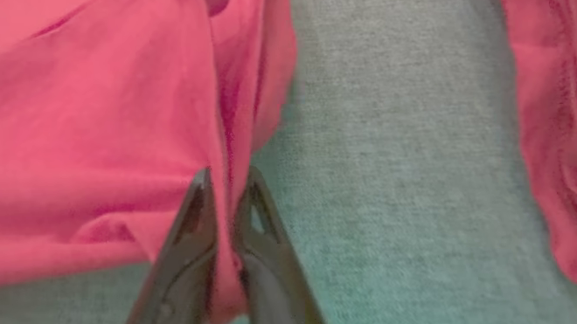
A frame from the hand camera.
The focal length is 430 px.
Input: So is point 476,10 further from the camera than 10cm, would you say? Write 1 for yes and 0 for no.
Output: 1
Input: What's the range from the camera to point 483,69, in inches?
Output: 6.8in
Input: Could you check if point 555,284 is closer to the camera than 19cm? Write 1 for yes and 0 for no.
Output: 1
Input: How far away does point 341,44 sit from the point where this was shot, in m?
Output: 0.178m
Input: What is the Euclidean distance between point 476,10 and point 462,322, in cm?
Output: 12.8cm
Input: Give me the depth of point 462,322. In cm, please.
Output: 13.1cm
